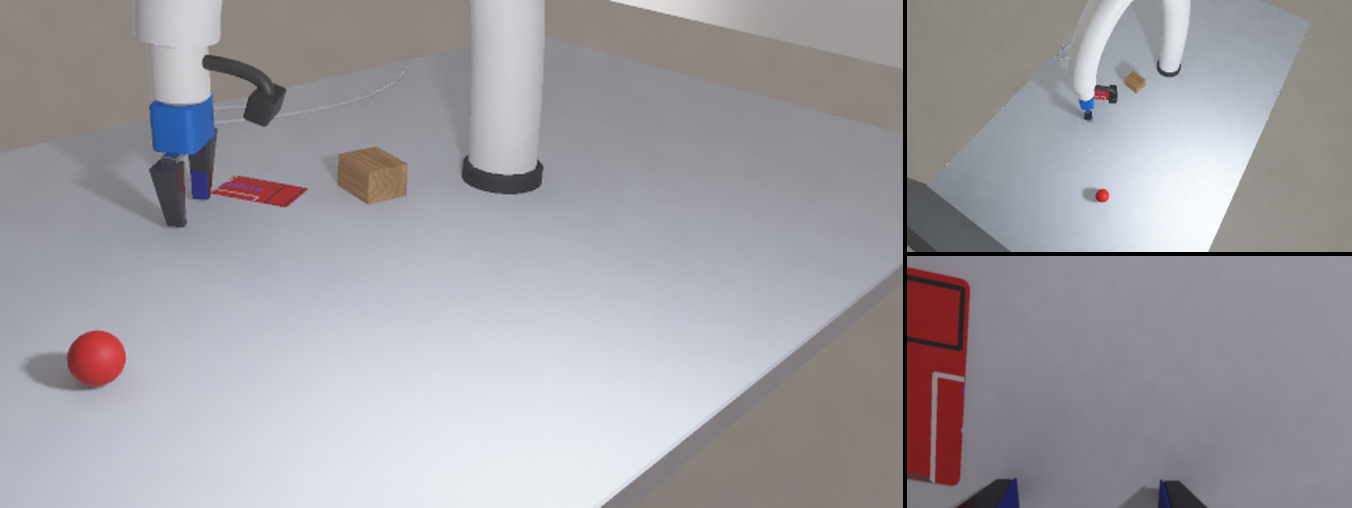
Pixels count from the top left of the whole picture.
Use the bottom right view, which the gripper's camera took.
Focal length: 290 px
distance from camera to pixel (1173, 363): 11.5 cm
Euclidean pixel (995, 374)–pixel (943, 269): 4.0 cm
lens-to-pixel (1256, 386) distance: 11.9 cm
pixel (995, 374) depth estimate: 11.2 cm
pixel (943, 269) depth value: 10.3 cm
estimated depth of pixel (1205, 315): 11.1 cm
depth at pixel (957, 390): 11.2 cm
